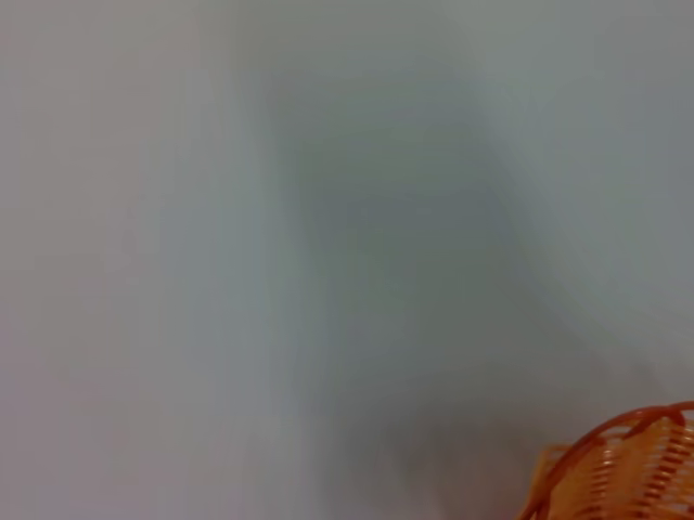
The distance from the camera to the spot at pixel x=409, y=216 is 26.5 cm.
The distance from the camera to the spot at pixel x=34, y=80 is 23.4 cm.
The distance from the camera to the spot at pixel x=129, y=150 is 23.5 cm.
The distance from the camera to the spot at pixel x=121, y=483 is 19.3 cm.
